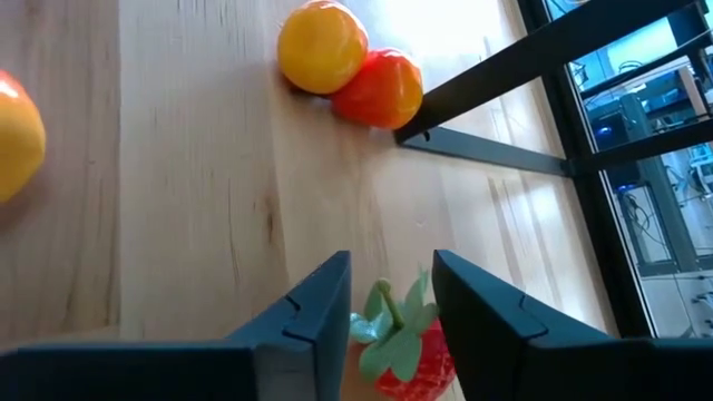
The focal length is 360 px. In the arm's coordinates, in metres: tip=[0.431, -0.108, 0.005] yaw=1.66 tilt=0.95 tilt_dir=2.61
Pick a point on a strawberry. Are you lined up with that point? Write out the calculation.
Strawberry: pixel (407, 345)
Going straight down, the gripper lands at: (371, 267)
Error right in the picture: about 0.001 m
Error up in the picture: about -0.024 m
Picture right, in the arm's axes = (cos(yaw), sin(yaw)) = (cos(1.66), sin(1.66)) = (-0.089, 0.996)
Picture up, in the arm's axes = (-sin(yaw), cos(yaw)) = (-0.996, -0.089)
Move = error right * picture right + error up * picture up = 0.001 * (-0.089, 0.996) + (-0.024) * (-0.996, -0.089) = (0.024, 0.003) m
New position = tip + move = (0.431, -0.108) + (0.024, 0.003) = (0.455, -0.105) m
Length of the move = sqrt(0.024^2 + 0.003^2) = 0.024 m
Lined up (within 0.02 m)? 0.024 >= 0.02, so no
